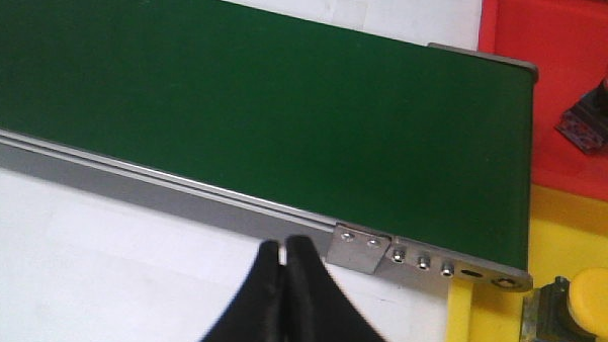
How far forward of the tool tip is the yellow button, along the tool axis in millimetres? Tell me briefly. Approximately 127 millimetres.
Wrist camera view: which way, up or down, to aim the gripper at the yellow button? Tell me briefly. Move the hand down.
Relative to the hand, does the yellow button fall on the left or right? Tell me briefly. Right!
